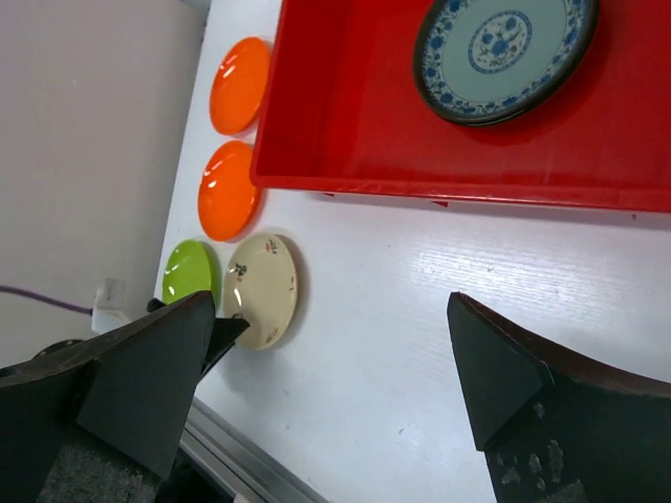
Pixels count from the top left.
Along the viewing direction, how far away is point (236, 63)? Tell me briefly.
In this image, the depth of point (236, 63) is roughly 63.6 cm.
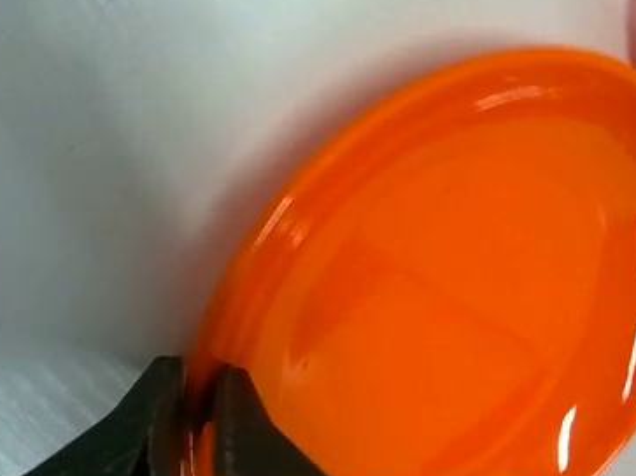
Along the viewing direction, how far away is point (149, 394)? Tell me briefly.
In this image, the depth of point (149, 394) is roughly 11.5 cm.
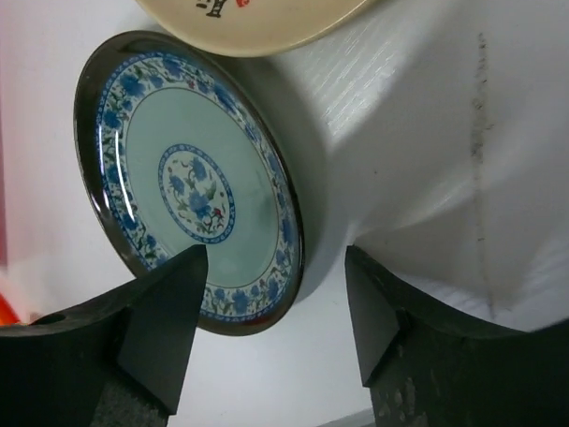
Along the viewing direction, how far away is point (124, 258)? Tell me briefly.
In this image, the depth of point (124, 258) is roughly 22.9 cm.
